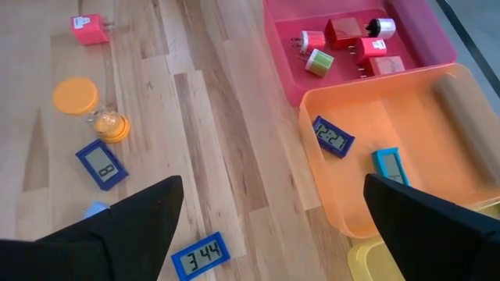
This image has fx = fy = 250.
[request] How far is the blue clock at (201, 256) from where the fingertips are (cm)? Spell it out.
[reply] Twenty-four centimetres
